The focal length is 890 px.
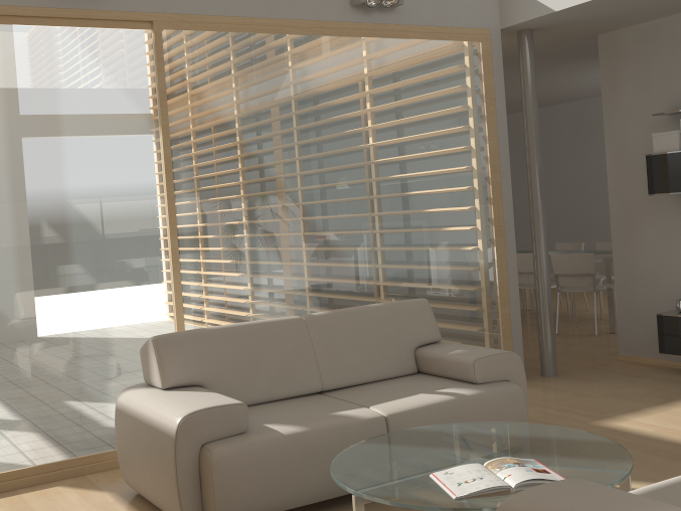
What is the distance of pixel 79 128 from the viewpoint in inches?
203

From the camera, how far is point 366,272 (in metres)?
6.17

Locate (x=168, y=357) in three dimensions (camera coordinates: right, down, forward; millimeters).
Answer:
(-876, 519, 4535)

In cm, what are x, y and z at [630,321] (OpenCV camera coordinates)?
(237, 54, 741)

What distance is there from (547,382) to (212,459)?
3577 mm

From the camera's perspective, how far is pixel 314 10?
594cm

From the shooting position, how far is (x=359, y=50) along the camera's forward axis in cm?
613

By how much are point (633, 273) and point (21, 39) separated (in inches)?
197

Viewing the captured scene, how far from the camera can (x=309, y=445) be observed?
4.13 meters

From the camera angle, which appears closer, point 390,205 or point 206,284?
point 206,284

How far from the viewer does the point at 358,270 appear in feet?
20.1

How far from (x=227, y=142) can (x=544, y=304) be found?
113 inches

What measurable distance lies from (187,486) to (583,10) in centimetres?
436

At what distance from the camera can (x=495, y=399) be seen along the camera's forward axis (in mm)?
4727

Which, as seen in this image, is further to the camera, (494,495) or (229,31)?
(229,31)

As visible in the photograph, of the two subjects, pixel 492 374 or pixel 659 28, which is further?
pixel 659 28

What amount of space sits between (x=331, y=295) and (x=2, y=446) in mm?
2257

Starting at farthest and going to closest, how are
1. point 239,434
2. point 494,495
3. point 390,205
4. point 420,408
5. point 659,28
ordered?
point 659,28, point 390,205, point 420,408, point 239,434, point 494,495

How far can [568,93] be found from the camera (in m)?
11.6

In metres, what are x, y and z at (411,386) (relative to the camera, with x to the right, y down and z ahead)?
(0.39, 0.71, 4.90)

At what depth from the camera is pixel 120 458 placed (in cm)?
467

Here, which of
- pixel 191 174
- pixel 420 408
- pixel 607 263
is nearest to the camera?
pixel 420 408

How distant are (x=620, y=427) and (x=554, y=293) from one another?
7575mm
